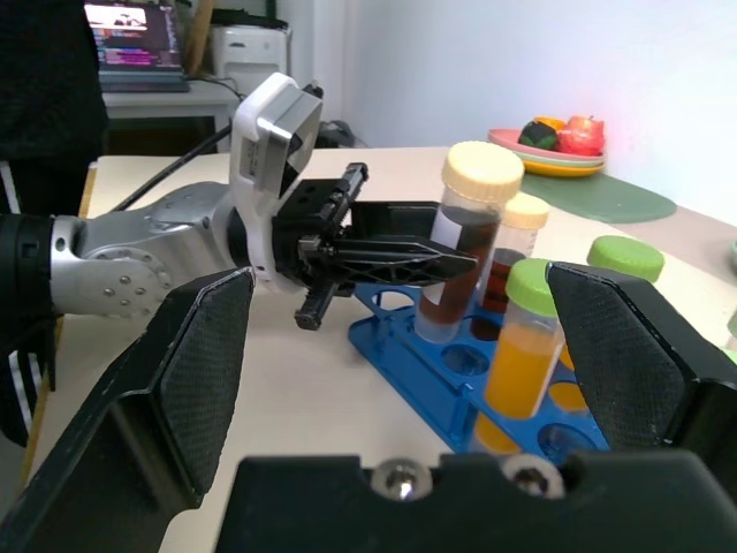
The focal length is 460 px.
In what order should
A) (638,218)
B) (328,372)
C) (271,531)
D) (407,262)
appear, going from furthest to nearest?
(638,218)
(328,372)
(407,262)
(271,531)

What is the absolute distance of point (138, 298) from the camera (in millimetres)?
237

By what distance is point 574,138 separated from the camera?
73.0 cm

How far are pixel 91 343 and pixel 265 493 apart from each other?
0.297 metres

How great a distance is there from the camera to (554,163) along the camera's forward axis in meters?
0.703

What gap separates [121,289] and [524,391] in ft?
0.677

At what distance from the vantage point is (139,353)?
65 mm

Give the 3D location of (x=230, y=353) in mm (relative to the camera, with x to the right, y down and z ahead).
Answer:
(-25, 15, 86)

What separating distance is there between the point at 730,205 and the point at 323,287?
0.629 metres

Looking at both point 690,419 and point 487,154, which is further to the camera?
point 487,154

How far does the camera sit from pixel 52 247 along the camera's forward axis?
225mm

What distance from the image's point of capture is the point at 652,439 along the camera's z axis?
0.218ft

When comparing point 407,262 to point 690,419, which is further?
point 407,262

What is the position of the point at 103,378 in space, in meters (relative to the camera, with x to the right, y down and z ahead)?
(-0.039, 0.015, 0.067)

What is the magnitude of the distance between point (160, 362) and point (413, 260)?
16.8 centimetres

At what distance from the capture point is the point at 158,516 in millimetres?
66

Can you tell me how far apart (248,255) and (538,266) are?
142 millimetres

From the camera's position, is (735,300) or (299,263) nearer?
(299,263)

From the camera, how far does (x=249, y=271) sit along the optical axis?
103 millimetres

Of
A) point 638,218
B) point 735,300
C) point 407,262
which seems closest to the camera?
point 407,262

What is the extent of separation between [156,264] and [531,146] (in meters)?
0.663

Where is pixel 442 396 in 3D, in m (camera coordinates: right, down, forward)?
(0.044, 0.067, 0.251)

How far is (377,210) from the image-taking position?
0.270 m
